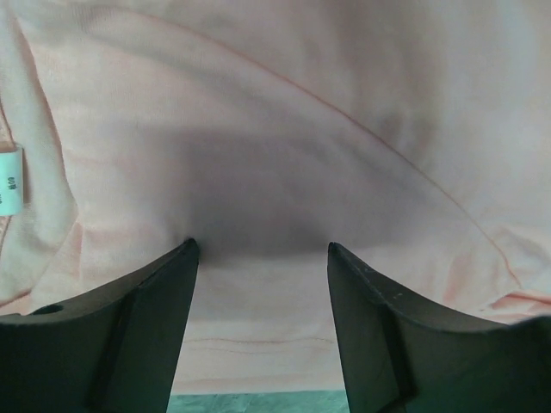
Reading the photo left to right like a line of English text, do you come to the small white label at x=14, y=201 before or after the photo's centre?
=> before
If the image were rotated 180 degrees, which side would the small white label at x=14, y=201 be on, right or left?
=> right
